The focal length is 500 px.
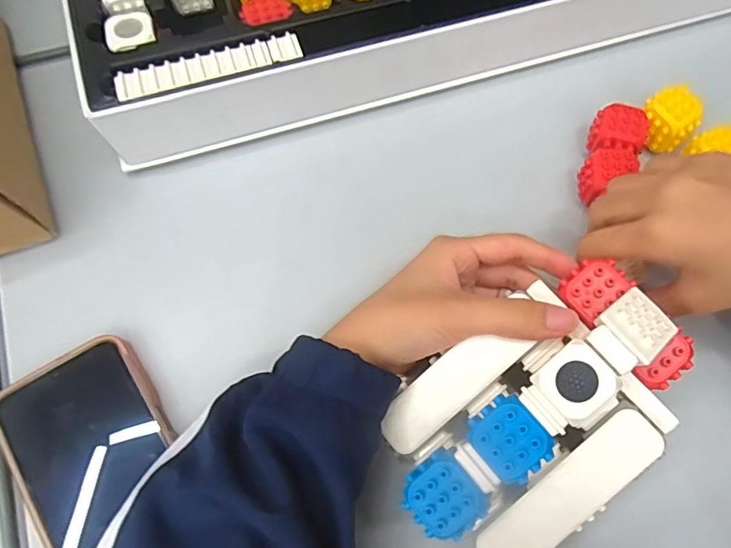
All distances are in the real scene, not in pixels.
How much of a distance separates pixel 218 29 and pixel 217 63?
0.097 ft

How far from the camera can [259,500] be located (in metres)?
0.225

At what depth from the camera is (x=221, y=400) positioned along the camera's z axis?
0.279m

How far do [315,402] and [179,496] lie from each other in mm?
77

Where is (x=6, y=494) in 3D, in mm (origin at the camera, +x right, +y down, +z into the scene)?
(-202, 128, 302)

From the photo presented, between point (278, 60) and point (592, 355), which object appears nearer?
point (592, 355)

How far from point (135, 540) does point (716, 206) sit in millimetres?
319

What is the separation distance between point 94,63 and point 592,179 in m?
0.330

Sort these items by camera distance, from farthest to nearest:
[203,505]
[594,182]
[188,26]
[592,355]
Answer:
[188,26]
[594,182]
[203,505]
[592,355]

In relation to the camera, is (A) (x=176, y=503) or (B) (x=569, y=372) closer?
(B) (x=569, y=372)

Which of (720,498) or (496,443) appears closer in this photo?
(496,443)

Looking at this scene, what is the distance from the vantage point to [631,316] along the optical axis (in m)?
0.216

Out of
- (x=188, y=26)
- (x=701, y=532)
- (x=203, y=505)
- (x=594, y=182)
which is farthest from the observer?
(x=188, y=26)

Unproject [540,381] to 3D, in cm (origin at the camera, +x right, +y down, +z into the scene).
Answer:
(8.0, 4.9, 21.5)

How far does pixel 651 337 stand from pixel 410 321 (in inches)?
4.48

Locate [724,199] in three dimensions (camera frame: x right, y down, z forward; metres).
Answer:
(0.176, -0.036, 0.227)

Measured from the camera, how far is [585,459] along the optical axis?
0.230m

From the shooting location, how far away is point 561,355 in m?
0.213

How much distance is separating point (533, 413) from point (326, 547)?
0.371 feet

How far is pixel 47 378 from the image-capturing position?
0.320 metres

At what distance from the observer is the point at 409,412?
26.3cm

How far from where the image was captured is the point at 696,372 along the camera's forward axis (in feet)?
0.954

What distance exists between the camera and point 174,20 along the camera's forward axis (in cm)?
37.8
